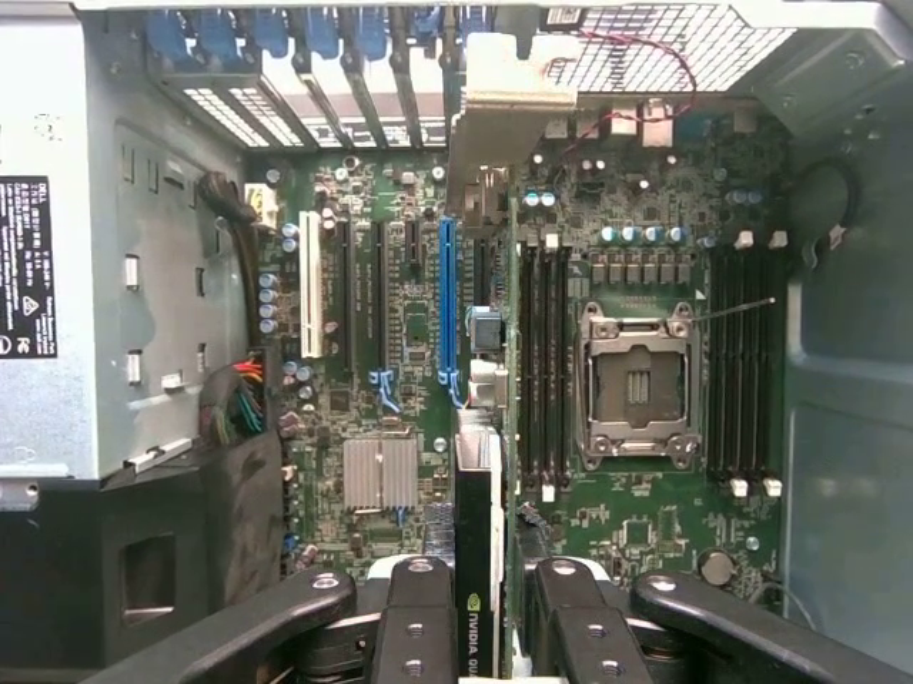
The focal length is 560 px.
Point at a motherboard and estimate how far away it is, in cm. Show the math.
Location: (642, 314)
Endpoints: (280, 351), (781, 357)
Apparent size = √((781 − 280)² + (357 − 351)²) = 501 px
Physical size ≈ 30.6 cm
Distance = focal length × physical size / apparent size = 560 × 30.6 / 501 = 34.2 cm
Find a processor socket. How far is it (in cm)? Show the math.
Location: (638, 374)
Endpoints: (637, 319), (637, 455)
Apparent size = 455 − 319 = 136 px
Physical size ≈ 8.2 cm
Distance = focal length × physical size / apparent size = 560 × 8.2 / 136 = 33.8 cm
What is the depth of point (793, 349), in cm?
33.8
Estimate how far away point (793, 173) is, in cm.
32.7
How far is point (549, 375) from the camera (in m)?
0.341
